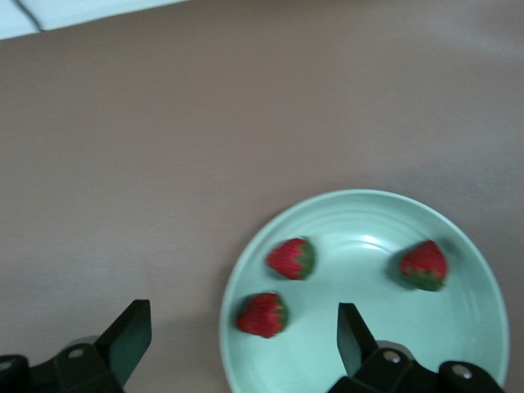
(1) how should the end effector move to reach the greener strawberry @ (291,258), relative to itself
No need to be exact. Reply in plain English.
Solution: In gripper coordinates, the offset from the fingertips to the greener strawberry @ (291,258) is 3 cm to the right, 2 cm up and 6 cm forward.
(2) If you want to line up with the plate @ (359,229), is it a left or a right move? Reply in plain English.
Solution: Relative to the gripper, the plate @ (359,229) is on the right.
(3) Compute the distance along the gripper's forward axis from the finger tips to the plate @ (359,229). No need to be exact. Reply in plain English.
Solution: Ignoring sideways offset, the plate @ (359,229) is ahead of the fingertips along the gripper's pointing direction by 8 cm.
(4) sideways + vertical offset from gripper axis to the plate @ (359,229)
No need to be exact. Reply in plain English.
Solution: To center the plate @ (359,229) on the tool axis, the gripper moves 8 cm to the right and 3 cm up.
